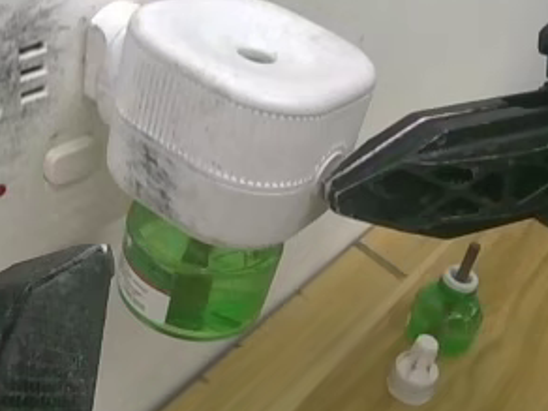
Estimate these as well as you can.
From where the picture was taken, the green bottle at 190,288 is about 18 cm away.
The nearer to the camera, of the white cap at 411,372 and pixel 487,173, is pixel 487,173.
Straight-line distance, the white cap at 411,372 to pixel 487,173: 30 cm.
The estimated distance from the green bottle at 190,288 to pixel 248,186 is 4 cm.
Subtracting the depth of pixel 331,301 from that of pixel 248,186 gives -35 cm.
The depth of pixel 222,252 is 17 cm.
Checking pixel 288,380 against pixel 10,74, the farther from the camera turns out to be pixel 288,380.
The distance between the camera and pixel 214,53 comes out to 16 cm.
